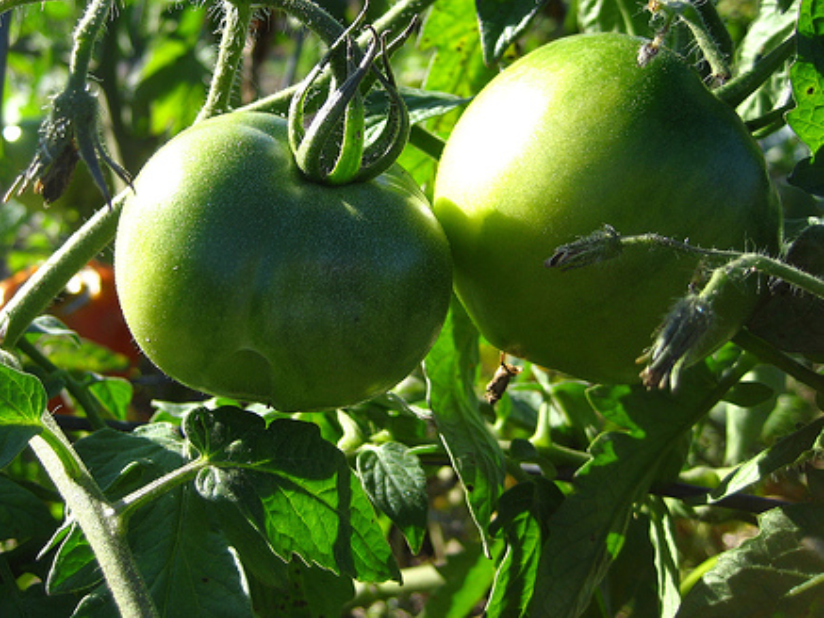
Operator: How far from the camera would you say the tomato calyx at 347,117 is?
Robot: 27.8 cm
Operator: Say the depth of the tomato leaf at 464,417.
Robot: 33.3 cm
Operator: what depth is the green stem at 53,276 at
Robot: 32.9 cm
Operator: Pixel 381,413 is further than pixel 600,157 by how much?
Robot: 7.9 cm
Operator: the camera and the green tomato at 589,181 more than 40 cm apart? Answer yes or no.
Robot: no
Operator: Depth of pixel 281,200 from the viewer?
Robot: 28.2 cm
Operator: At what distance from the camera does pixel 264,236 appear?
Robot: 27.8 cm
